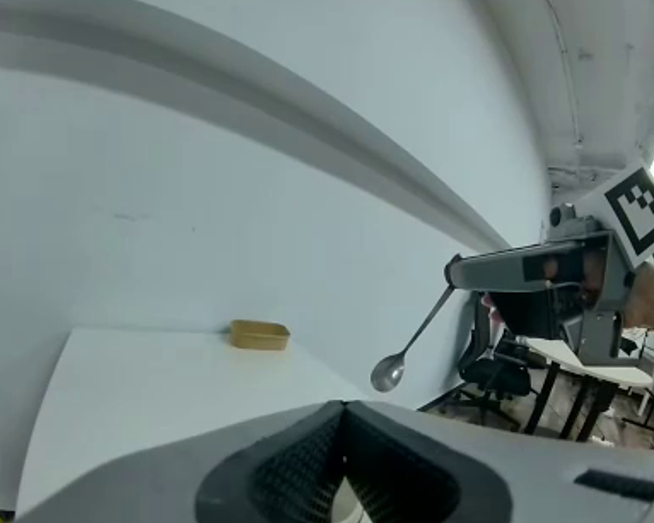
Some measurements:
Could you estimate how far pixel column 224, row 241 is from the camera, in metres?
0.704 metres
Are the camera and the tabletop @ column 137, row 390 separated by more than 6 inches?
Yes
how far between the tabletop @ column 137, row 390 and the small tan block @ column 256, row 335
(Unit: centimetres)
34.6 centimetres
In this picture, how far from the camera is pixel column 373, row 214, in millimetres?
1061 millimetres
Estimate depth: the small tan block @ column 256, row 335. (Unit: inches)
26.8 inches
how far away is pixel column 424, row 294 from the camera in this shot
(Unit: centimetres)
145.3 centimetres
